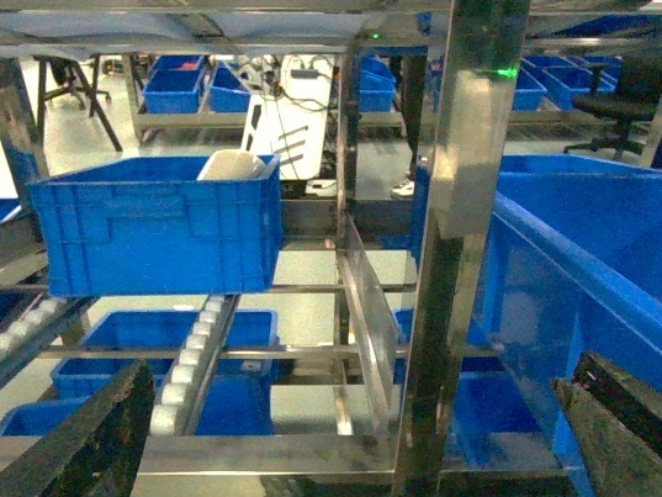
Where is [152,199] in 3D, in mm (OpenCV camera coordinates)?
(-233, -64, 648)

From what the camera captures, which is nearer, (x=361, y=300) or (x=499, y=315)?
(x=499, y=315)

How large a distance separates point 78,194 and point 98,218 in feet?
0.129

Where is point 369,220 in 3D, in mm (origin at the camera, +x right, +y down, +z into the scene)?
(82, -61, 1089)

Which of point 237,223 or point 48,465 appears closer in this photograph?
point 48,465

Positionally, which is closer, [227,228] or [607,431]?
[607,431]

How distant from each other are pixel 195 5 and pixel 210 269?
1.140ft

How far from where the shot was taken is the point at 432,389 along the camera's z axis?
34.9 cm

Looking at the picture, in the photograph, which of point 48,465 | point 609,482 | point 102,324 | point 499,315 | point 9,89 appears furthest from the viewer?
point 102,324

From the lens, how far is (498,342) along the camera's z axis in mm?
511

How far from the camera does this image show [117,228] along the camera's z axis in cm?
66.0

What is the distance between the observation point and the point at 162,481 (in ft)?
1.290

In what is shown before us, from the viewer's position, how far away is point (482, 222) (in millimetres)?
293

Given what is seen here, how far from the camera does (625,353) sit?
0.290 meters

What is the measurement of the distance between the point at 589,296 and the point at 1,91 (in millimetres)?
1046

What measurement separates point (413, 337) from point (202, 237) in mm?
421

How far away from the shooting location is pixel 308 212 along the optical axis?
1.103m

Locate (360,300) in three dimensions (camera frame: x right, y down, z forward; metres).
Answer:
(0.043, 0.076, 0.726)

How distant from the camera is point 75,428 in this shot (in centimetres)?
7.6

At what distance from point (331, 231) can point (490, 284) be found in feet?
1.966

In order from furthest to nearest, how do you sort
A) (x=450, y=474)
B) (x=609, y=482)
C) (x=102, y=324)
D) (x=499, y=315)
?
(x=102, y=324) → (x=499, y=315) → (x=450, y=474) → (x=609, y=482)

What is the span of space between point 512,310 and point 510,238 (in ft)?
0.221

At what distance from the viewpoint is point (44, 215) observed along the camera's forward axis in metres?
0.658
